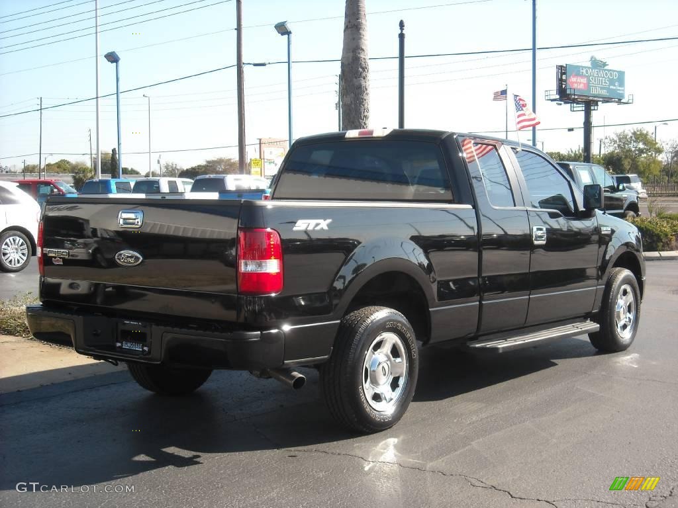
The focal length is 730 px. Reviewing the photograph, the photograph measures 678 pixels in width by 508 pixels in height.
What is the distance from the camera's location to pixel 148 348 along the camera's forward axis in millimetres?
4270

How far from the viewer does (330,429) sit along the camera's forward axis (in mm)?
4855

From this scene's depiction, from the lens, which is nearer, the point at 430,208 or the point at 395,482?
the point at 395,482

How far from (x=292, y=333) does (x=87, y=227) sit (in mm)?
1553

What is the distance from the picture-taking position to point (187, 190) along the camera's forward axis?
2706cm

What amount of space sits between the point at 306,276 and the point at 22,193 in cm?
1118

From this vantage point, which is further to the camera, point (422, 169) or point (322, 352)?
point (422, 169)

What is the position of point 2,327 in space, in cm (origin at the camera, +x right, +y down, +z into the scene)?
(-353, 77, 768)

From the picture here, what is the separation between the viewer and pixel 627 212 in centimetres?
2136

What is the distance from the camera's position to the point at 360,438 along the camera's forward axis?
15.3 feet

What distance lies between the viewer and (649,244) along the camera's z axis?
17.0 metres

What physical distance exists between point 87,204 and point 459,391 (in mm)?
3146

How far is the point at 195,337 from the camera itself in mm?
4082

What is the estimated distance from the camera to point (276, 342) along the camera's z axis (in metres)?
4.08

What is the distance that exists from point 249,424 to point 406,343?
3.95 ft

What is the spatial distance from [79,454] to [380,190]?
9.47 ft

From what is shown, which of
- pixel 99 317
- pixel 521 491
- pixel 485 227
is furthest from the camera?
pixel 485 227

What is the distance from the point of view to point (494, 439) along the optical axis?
4625 mm

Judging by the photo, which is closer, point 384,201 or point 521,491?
point 521,491

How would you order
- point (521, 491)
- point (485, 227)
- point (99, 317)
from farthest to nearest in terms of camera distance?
point (485, 227) > point (99, 317) > point (521, 491)

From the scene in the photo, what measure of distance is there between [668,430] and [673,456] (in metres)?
0.50

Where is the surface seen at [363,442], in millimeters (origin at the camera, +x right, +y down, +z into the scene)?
(155, 1184, 4586)

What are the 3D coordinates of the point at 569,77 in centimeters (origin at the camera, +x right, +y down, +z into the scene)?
(2189, -1685, 6969)
